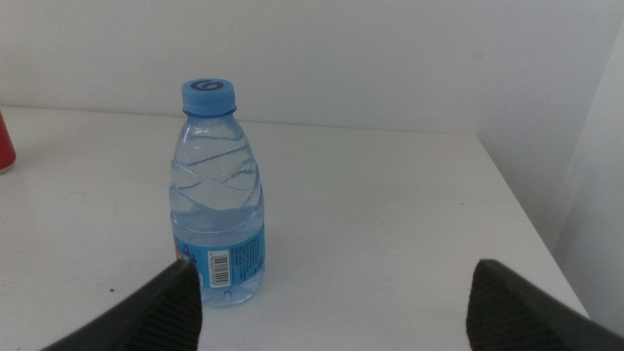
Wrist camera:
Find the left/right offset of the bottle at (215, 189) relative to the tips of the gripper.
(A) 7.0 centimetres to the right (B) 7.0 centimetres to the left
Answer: (B) 7.0 centimetres to the left
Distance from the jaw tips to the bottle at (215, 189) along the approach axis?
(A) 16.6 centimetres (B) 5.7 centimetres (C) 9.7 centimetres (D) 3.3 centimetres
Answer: (A) 16.6 centimetres
